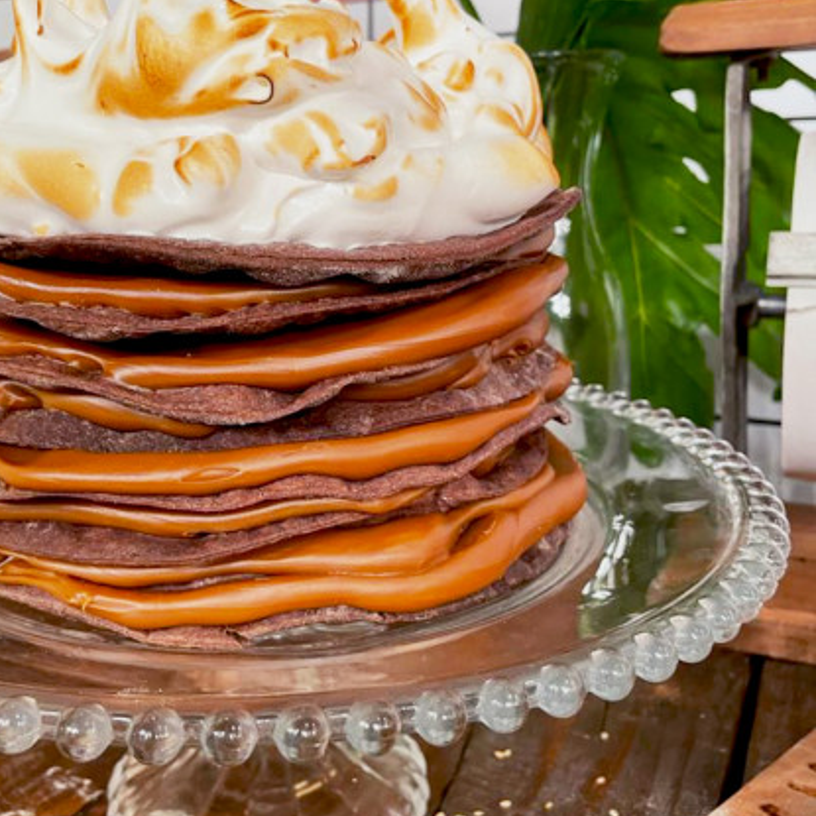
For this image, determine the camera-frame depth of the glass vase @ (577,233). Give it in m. It's 0.864 meters away.
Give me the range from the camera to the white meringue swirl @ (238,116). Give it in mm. 541 millimeters.
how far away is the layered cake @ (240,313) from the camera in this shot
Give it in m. Roughly 0.531 meters from the viewpoint.
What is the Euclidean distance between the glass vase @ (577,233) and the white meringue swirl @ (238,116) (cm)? Best guess: 35.1 centimeters.
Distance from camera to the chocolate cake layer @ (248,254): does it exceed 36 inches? nope
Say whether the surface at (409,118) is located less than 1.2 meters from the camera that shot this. yep
